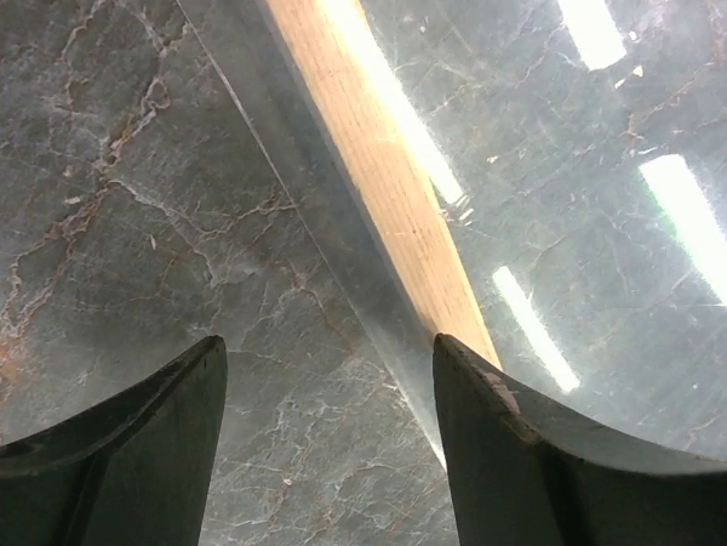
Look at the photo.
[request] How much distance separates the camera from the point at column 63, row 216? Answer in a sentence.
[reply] The distance from the camera to the point at column 63, row 216 is 12.7 centimetres.
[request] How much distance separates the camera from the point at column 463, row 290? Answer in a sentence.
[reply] The distance from the camera to the point at column 463, row 290 is 17.2 centimetres.
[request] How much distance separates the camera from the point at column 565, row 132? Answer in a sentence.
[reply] The distance from the camera to the point at column 565, row 132 is 15.5 centimetres.
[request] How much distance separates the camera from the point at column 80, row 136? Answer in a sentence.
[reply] The distance from the camera to the point at column 80, row 136 is 12.0 centimetres.
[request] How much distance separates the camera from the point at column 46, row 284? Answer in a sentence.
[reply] The distance from the camera to the point at column 46, row 284 is 13.4 centimetres.
